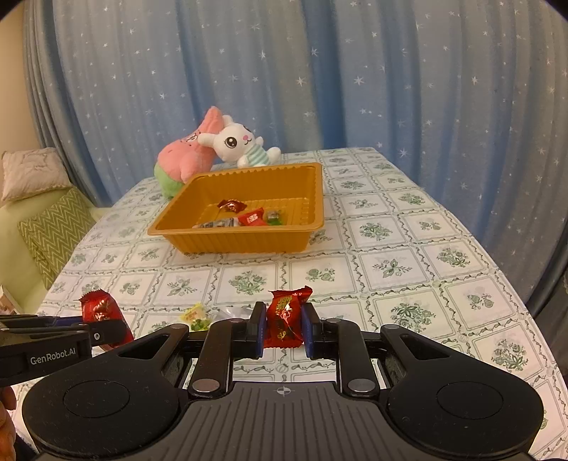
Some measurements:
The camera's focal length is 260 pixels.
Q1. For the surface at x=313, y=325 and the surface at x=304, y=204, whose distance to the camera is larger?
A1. I'd go with the surface at x=304, y=204.

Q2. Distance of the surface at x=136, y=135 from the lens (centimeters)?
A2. The surface at x=136, y=135 sits about 96.1 centimetres away.

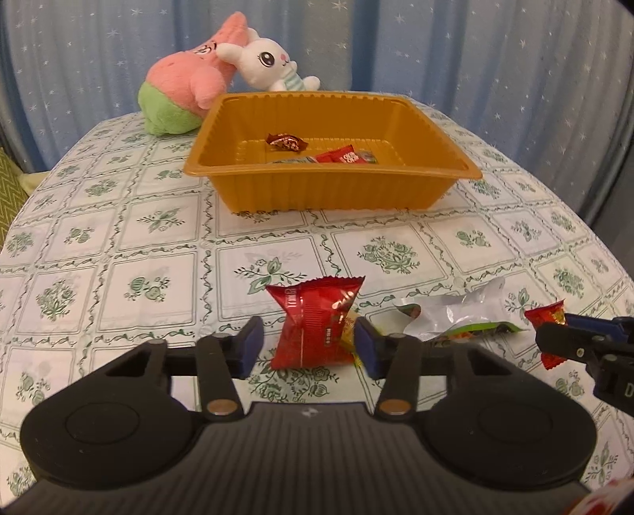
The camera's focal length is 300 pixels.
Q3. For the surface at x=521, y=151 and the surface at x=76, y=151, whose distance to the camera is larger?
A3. I'd go with the surface at x=521, y=151.

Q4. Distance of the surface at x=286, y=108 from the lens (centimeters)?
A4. The surface at x=286, y=108 sits about 36.2 centimetres away.

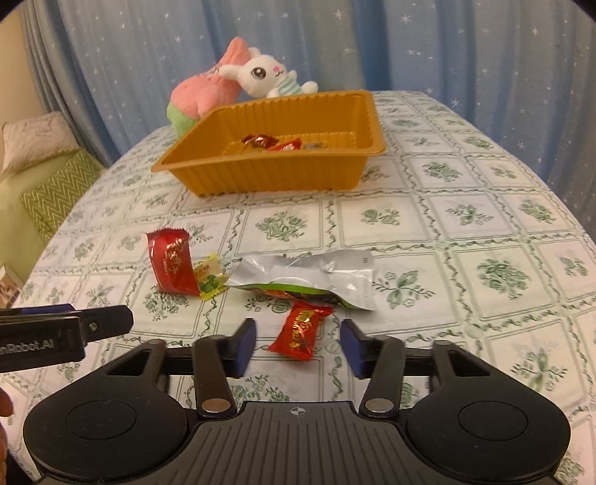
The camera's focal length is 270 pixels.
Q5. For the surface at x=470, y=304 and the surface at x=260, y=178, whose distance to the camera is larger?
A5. I'd go with the surface at x=260, y=178.

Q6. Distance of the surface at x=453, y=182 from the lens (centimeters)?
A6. The surface at x=453, y=182 sits about 28.9 centimetres away.

